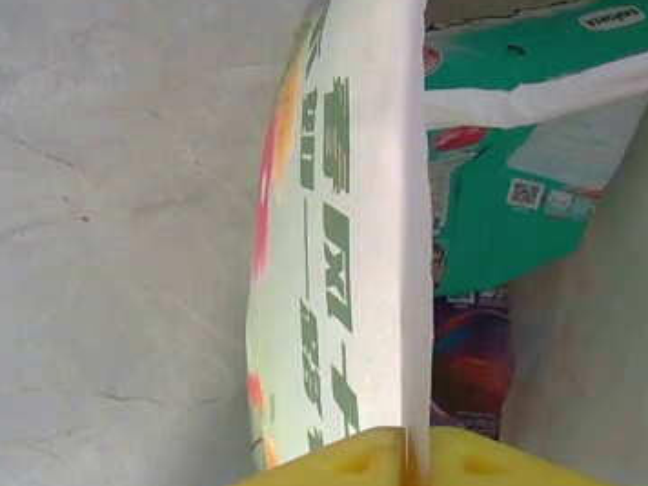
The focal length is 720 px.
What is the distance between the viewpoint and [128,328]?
12.79 inches

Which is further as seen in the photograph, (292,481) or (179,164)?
(179,164)

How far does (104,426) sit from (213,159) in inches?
4.91

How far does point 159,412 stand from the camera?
33.0 centimetres

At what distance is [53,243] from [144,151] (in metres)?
0.053

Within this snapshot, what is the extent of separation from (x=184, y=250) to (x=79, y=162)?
58mm

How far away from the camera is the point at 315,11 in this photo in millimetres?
335

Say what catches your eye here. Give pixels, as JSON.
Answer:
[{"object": "purple packet", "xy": [470, 366]}, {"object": "teal-white packet", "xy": [539, 148]}]

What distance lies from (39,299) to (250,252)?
89 millimetres

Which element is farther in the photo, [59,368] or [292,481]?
[59,368]

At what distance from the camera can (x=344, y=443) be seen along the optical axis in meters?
0.085

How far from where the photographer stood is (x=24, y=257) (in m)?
0.314

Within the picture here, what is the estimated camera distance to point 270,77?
33.2 cm

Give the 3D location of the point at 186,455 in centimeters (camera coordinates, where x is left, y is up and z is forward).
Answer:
(6.0, -9.4, 33.3)

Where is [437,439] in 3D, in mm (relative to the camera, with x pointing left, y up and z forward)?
(-13, -23, 84)

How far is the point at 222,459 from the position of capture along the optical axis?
1.105 ft

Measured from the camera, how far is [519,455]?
0.261 ft
